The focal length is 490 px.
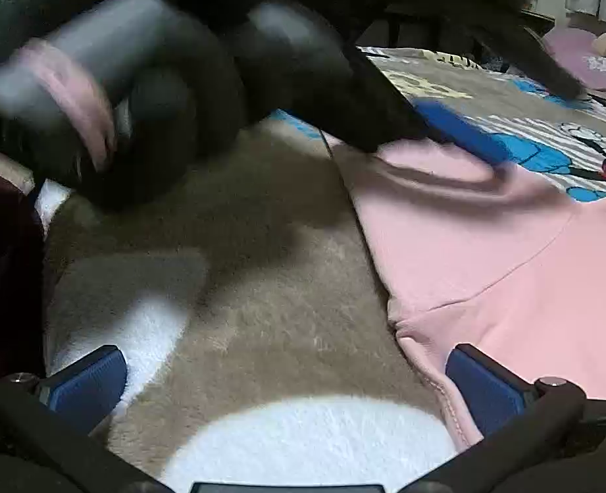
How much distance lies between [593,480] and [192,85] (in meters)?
0.121

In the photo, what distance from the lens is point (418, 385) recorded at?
0.434 ft

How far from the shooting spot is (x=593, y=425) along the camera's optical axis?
0.249 feet

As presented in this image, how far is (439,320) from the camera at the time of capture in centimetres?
14.3

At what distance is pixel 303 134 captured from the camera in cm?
30.9

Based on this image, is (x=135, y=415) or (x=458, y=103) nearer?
(x=135, y=415)

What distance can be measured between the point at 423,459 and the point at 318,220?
0.120 m

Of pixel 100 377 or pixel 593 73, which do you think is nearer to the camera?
pixel 100 377

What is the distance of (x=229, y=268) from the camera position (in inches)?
6.87

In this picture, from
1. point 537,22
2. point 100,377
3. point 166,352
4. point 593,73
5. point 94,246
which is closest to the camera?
point 100,377

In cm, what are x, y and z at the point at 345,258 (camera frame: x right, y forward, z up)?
(1.6, 18.6, -0.4)

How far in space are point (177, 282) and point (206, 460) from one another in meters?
0.074

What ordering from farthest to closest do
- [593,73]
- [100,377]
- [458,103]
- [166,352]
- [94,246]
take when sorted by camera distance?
[593,73], [458,103], [94,246], [166,352], [100,377]

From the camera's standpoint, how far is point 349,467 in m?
0.107

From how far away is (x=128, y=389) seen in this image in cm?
12.5

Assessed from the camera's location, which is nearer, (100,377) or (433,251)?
(100,377)

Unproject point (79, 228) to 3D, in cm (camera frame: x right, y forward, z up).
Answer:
(-9.6, 19.6, 0.8)

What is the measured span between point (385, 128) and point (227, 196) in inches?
3.15

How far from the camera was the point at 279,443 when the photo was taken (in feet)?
0.370

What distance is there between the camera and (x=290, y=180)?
0.243 m

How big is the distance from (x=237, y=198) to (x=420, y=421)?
0.135 metres

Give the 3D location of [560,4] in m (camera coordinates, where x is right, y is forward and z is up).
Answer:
(1.019, 1.550, 0.937)

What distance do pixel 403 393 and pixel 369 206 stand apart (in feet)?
0.319
